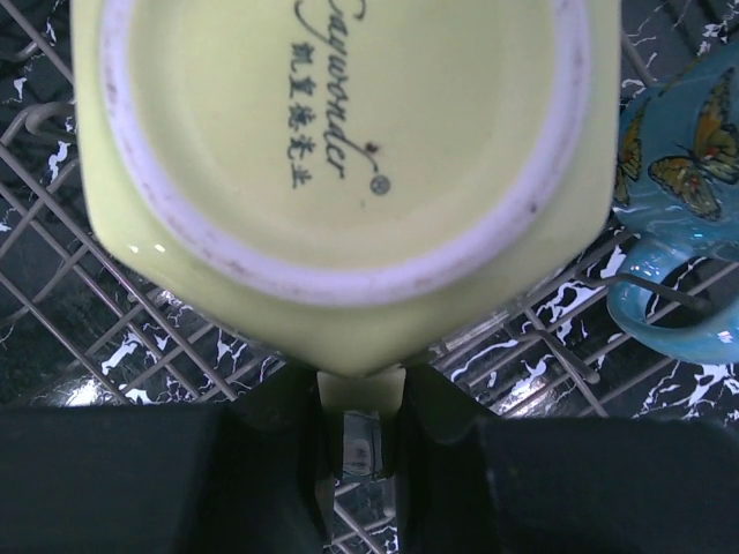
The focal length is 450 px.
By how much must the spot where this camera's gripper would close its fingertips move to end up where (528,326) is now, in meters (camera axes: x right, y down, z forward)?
(0.098, 0.008, 0.126)

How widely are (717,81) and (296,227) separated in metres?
0.153

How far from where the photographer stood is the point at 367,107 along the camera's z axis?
5.8 centimetres

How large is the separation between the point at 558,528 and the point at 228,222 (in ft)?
0.168

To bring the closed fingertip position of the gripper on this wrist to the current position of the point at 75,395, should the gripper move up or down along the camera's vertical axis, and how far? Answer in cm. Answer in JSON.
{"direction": "down", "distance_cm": 5.6}

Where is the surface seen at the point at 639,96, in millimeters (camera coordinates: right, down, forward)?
(123, -85, 204)

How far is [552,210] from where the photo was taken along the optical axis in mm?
64

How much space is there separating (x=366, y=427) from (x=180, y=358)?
22.6cm

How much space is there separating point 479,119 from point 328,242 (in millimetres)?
26

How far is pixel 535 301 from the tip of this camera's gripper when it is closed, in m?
0.159

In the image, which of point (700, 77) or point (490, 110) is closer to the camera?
point (490, 110)

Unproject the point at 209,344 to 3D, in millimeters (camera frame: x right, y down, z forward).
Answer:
(-102, 40, 284)

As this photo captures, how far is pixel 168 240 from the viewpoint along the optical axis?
61 mm

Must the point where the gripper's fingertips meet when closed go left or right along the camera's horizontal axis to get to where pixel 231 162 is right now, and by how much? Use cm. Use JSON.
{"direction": "left", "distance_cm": 1.7}

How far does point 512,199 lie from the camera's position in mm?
61

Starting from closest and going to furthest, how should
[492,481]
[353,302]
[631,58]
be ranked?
1. [492,481]
2. [353,302]
3. [631,58]

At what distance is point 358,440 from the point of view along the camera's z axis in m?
0.097

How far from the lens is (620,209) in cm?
20.9

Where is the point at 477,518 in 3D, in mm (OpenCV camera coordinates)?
(12, 27, 51)

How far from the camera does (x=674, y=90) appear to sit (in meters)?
0.167

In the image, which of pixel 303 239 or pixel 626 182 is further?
pixel 626 182

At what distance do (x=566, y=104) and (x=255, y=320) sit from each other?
0.174 feet

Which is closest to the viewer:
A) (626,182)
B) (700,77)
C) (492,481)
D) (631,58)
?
(492,481)

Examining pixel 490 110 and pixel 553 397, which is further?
pixel 553 397

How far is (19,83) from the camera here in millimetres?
252

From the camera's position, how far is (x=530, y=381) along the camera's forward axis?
0.931 feet
